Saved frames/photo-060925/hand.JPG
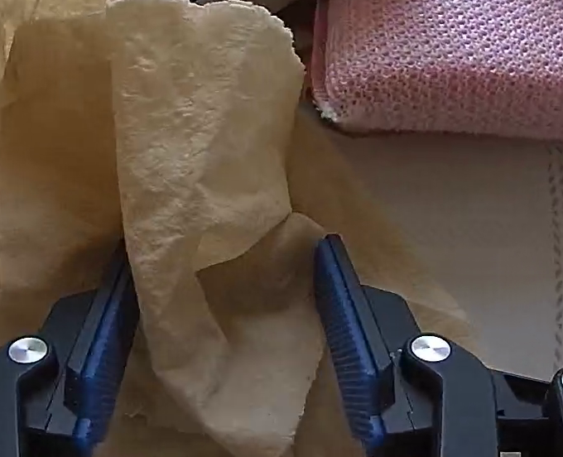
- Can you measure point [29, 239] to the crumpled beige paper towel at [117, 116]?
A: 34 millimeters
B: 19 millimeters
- A
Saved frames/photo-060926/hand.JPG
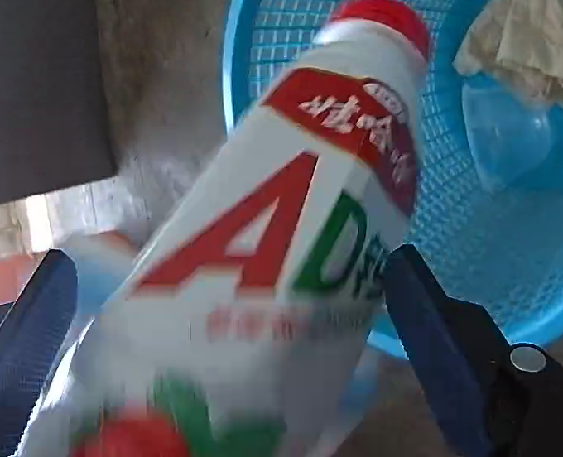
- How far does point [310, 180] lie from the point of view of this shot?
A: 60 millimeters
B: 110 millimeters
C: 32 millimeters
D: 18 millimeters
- B
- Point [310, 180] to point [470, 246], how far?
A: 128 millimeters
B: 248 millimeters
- B
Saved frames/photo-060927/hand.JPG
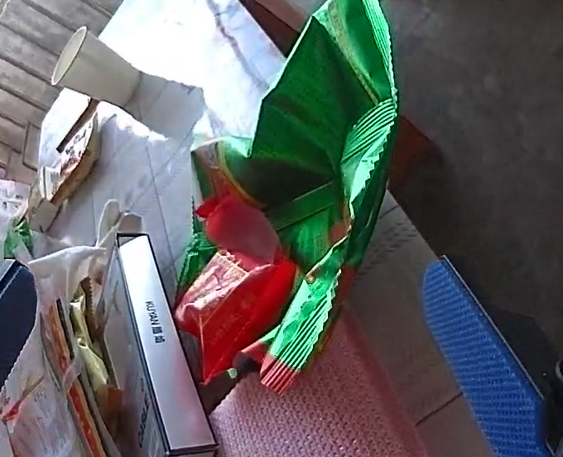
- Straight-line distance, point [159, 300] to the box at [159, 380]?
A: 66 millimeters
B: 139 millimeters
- A
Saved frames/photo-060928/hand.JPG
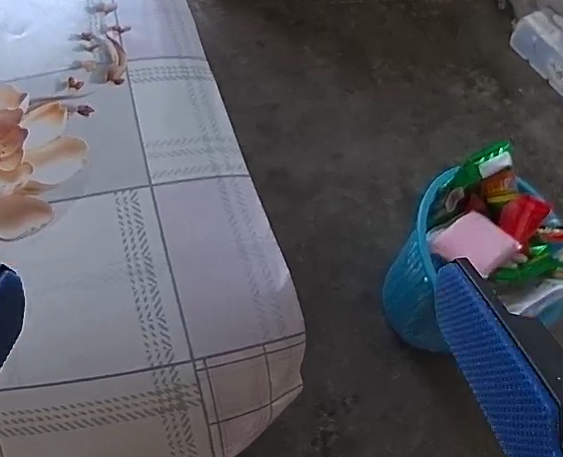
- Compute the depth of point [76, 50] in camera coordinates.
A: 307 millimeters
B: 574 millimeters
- A
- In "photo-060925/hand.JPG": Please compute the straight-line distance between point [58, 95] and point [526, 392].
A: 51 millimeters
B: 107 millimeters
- B
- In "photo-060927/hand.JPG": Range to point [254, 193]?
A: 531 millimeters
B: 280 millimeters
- B
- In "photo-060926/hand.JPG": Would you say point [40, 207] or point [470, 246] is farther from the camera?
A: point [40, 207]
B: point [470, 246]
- A
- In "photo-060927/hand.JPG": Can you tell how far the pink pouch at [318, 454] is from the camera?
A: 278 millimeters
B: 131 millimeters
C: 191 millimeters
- C
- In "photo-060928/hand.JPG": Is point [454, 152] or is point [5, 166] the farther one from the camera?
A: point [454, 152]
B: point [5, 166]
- A
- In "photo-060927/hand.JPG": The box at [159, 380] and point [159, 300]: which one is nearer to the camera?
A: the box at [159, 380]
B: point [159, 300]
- A
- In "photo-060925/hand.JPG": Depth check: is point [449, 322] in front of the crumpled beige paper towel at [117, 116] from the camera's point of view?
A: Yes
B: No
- B
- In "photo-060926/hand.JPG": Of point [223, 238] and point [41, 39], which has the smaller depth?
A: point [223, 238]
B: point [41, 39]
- A
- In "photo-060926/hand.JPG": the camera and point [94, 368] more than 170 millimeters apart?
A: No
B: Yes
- A
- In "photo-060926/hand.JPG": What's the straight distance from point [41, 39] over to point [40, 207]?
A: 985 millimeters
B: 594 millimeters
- A
